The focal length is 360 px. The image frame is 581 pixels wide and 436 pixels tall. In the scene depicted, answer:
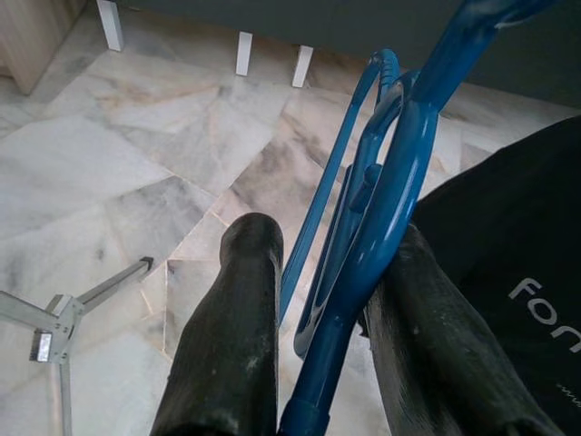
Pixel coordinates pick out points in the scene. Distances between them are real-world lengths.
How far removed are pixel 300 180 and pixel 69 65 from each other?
28.32 inches

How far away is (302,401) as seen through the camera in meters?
0.074

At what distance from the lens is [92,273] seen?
2.504 feet

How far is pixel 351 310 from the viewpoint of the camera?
75 millimetres

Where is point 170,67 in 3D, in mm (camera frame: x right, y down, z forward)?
(-367, -456, 1095)

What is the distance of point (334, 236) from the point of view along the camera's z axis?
0.127 metres

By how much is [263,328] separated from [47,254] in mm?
868

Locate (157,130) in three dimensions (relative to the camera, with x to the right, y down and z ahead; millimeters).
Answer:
(-360, -237, 976)

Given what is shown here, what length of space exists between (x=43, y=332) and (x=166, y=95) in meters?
0.784

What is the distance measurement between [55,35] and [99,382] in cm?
92.4

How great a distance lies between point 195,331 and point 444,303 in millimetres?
42

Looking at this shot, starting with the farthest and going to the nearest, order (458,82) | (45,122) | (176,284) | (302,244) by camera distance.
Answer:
(45,122), (176,284), (302,244), (458,82)

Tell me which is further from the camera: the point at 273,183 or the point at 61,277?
the point at 273,183

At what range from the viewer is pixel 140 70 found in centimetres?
106.2

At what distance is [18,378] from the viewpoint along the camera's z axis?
0.642 metres

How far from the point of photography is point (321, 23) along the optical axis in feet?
2.988

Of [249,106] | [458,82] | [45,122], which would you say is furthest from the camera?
[249,106]

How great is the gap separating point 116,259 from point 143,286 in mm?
88

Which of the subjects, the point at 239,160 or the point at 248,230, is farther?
the point at 239,160

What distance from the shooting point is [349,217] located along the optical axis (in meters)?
0.126

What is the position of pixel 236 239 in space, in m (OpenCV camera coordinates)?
(-0.013, 0.005, 0.088)

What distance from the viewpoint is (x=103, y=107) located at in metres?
0.969

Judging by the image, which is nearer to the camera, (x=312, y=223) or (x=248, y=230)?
(x=248, y=230)
